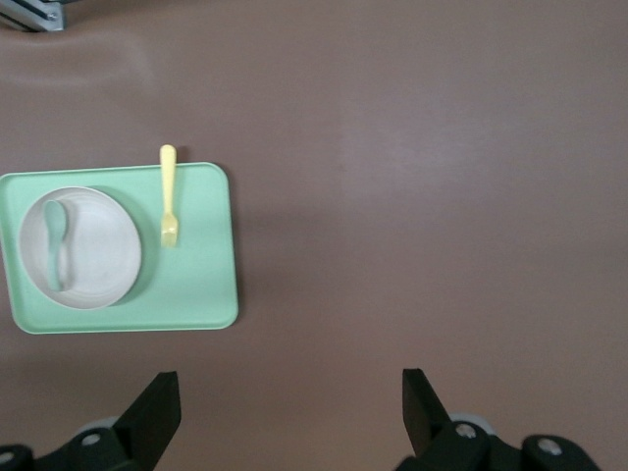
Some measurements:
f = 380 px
What distance is there between pixel (71, 189) and pixel (3, 180) (mm)? Number only.
Answer: 119
What distance is there between pixel (100, 146) and pixel (489, 323) (mm)? Number only.
Answer: 668
What distance is there between pixel (176, 351) and pixel (228, 280) (mm)? Number only.
Answer: 155
From this vantage point, how far off is pixel (489, 323) (mm)? Number only.
Answer: 594
